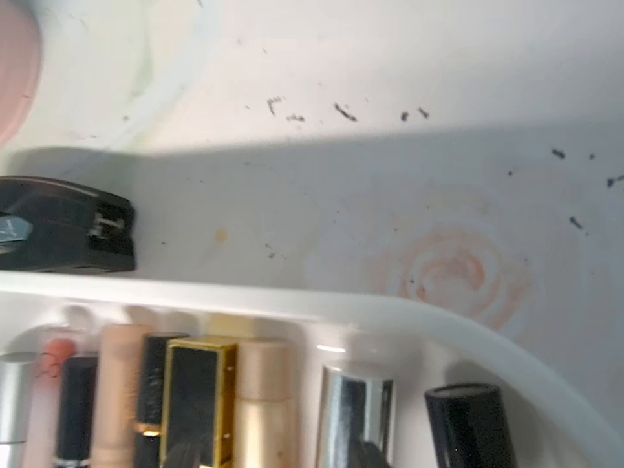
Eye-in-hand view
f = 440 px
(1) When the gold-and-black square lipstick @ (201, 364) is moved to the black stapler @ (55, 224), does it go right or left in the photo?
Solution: Left.
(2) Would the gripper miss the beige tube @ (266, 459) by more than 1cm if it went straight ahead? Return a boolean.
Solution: True
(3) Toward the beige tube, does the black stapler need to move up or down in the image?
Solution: Down.
